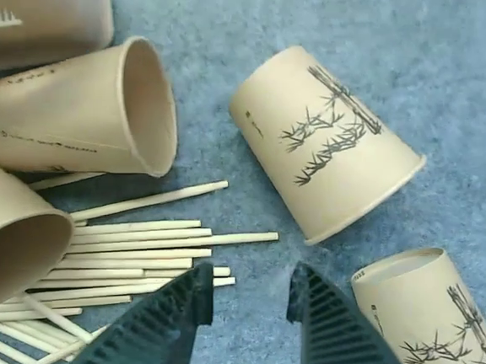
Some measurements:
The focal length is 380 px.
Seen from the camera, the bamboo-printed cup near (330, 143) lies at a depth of eighteen centimetres.
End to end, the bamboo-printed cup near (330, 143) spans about nine centimetres.
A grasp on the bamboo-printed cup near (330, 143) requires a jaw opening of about six centimetres.
